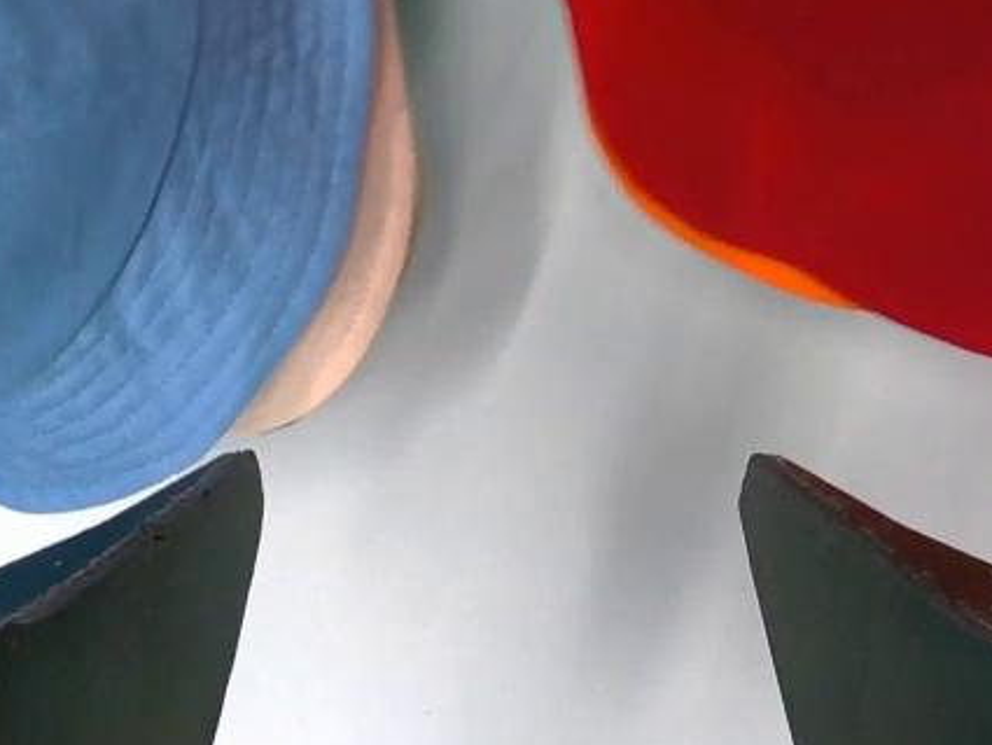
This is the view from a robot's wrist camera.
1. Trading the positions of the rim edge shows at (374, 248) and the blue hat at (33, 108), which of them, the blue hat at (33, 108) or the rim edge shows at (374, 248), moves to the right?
the blue hat
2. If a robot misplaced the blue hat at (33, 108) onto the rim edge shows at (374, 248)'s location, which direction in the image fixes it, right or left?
left
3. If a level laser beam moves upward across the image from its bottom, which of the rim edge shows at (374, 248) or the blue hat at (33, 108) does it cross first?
the rim edge shows
